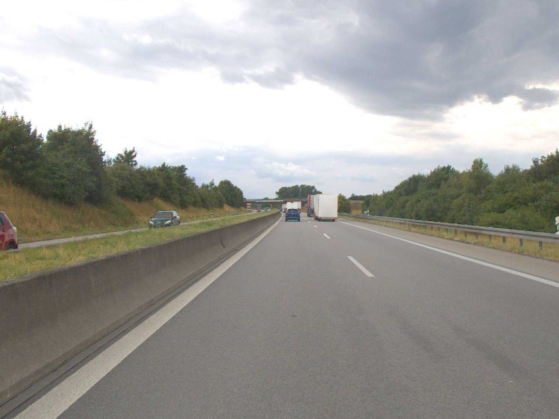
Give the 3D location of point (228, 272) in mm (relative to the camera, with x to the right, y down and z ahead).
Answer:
(-1183, 1410, 14534)

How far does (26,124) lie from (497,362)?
54342mm

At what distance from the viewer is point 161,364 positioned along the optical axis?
599cm

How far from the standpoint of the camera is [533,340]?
7.02 metres

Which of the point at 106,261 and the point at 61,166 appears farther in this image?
the point at 61,166

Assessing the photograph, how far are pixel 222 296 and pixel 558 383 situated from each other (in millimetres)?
6297

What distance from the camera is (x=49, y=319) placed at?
6.18m

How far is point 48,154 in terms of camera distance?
55145mm

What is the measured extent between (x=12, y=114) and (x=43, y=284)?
52949mm

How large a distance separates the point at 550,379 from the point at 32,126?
55324 mm

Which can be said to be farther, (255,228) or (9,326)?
(255,228)

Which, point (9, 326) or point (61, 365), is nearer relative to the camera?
point (9, 326)

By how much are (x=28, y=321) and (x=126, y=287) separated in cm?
306

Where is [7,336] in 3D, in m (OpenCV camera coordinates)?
(-2.29, 1.02, 5.32)

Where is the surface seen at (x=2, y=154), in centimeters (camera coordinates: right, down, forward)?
(-2303, -434, 5238)

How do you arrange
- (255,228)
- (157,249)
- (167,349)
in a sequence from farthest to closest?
(255,228) → (157,249) → (167,349)

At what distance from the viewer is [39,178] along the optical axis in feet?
191

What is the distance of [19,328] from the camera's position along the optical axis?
553 centimetres

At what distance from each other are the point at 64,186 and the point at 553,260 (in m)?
50.1

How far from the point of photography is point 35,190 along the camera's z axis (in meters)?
55.2

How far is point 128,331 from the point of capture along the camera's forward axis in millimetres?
7550

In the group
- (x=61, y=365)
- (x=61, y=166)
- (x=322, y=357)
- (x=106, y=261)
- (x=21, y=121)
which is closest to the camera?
(x=61, y=365)

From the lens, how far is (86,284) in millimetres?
7344
